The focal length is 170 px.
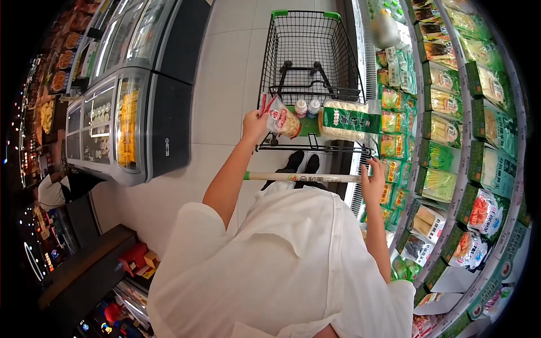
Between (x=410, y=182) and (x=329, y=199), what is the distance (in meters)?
0.608

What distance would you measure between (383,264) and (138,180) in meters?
1.478

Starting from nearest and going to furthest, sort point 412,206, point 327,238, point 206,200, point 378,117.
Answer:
point 327,238
point 206,200
point 378,117
point 412,206

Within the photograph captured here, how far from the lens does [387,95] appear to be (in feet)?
2.716

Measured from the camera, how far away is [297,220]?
32.6 cm

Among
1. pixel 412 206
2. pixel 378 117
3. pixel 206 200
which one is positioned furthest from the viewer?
pixel 412 206

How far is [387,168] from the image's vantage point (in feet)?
2.989

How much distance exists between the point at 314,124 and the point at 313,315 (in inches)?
29.76

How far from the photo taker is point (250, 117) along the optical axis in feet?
1.897

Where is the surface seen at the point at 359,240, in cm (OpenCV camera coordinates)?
(18.9, 13.9, 32.4)

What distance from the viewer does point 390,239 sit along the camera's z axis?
2.894 ft

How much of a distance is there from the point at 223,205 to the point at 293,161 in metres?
1.164

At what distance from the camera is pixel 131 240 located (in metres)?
2.134

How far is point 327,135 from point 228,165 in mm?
433

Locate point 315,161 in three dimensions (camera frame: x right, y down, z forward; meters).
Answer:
(0.381, -0.136, 1.494)

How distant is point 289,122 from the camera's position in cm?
69.6

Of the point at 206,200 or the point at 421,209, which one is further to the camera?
the point at 421,209

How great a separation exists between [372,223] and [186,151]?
1.777m

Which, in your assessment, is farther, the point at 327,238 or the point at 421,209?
the point at 421,209

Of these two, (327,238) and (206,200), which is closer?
(327,238)

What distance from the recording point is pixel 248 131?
0.549m

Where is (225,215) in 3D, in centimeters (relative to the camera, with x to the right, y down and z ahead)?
(-12.1, 10.2, 43.5)

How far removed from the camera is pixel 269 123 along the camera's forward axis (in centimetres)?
64.2
